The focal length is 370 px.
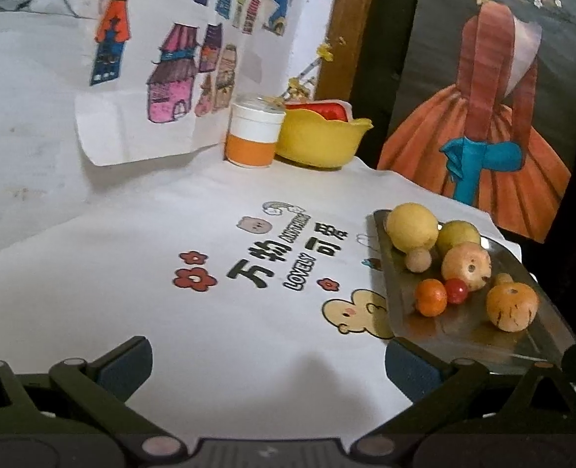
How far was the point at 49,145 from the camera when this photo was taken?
236mm

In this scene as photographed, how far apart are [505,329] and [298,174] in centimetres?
40.5

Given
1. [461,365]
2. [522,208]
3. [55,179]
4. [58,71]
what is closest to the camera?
[461,365]

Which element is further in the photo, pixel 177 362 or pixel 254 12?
pixel 254 12

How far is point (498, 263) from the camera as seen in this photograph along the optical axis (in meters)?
0.417

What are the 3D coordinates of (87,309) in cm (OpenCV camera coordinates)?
(-11.8, 4.4, 18.9)

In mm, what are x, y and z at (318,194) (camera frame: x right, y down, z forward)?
(43, -56, 513)

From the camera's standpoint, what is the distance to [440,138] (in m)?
0.916

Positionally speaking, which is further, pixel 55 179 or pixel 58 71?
pixel 55 179

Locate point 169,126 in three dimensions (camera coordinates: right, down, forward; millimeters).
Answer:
(-128, -118, 375)

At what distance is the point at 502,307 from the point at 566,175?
0.912 metres

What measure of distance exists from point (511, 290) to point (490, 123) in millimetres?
787

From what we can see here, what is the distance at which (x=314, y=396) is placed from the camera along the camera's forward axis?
176 mm

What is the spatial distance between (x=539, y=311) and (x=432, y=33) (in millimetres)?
804

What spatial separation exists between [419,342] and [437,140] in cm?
82.7

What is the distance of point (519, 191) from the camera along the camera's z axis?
907 millimetres

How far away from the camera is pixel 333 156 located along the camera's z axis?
61.7 centimetres

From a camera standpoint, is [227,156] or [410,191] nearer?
[227,156]

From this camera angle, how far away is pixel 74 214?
28.4cm

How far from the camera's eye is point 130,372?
0.112 metres

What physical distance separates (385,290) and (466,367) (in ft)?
0.619

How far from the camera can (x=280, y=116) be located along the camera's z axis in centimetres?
53.3

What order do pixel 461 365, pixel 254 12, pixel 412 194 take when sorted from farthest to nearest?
pixel 412 194, pixel 254 12, pixel 461 365
